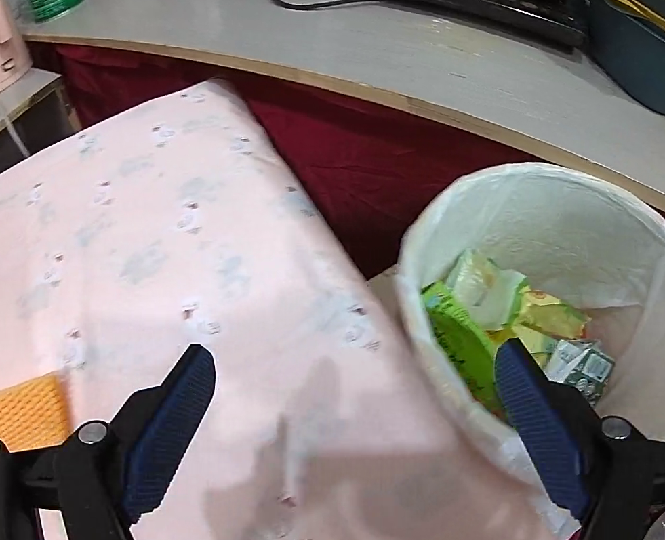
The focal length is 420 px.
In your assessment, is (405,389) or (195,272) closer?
(405,389)

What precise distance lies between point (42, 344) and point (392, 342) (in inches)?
9.25

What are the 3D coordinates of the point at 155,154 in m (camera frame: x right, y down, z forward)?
(-0.158, -0.099, 0.336)

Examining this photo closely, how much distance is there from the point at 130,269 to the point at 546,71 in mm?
440

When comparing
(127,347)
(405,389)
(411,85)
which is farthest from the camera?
(411,85)

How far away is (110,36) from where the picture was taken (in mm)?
459

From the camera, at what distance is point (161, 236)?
285mm

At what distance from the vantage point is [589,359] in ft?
0.962

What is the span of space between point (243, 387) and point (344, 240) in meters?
0.489

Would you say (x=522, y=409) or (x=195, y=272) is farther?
(x=195, y=272)

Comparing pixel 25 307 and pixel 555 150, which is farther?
pixel 555 150

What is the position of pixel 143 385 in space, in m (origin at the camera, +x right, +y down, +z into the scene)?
(-0.111, 0.070, 0.222)

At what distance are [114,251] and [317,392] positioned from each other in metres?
0.181

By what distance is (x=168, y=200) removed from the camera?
0.998 feet

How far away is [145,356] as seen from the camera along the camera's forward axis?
23.3 centimetres

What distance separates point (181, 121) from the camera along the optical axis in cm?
36.0

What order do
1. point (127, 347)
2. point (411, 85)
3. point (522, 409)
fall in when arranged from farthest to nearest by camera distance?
1. point (411, 85)
2. point (127, 347)
3. point (522, 409)

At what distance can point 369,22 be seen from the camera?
0.428 metres

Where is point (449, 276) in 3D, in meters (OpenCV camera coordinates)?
(0.093, 0.006, 0.325)

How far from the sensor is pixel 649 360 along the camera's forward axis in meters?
0.273

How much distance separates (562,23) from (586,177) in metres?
0.230

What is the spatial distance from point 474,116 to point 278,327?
229 mm

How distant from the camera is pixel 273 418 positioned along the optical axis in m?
0.211
